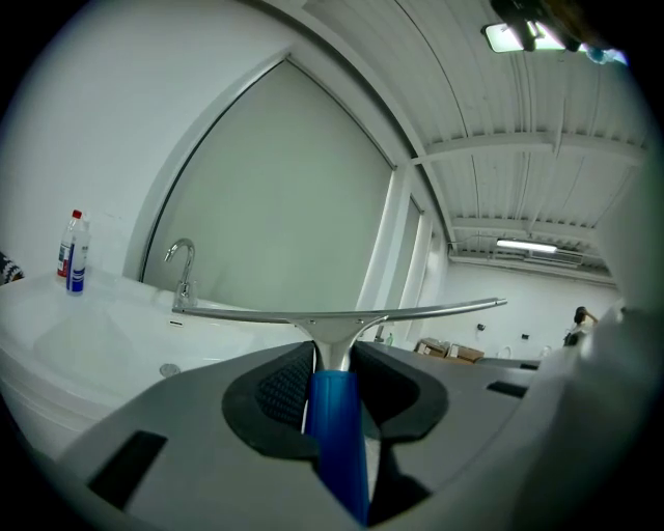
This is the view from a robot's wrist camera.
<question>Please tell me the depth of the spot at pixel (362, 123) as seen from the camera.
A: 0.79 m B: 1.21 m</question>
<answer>B</answer>
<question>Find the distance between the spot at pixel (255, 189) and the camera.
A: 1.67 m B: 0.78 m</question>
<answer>B</answer>
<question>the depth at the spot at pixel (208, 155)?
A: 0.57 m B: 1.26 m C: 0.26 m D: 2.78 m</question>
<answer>A</answer>
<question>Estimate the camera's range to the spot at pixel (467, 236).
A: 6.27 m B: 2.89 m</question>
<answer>B</answer>
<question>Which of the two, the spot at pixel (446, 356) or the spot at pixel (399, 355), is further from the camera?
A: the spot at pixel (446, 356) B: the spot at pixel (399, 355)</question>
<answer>A</answer>
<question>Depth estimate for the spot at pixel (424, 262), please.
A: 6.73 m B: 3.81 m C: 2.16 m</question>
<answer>C</answer>
